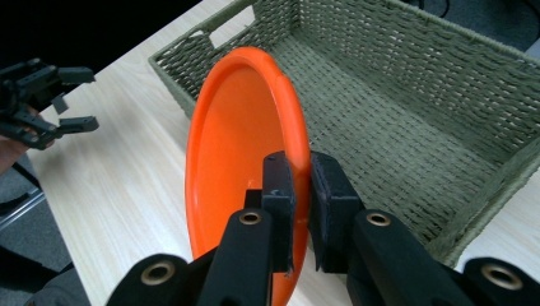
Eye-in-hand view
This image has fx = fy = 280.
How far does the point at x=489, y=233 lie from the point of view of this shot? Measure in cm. About 30 cm.
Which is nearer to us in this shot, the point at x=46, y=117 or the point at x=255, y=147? The point at x=255, y=147.
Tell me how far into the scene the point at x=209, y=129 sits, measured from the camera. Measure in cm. About 23 cm.
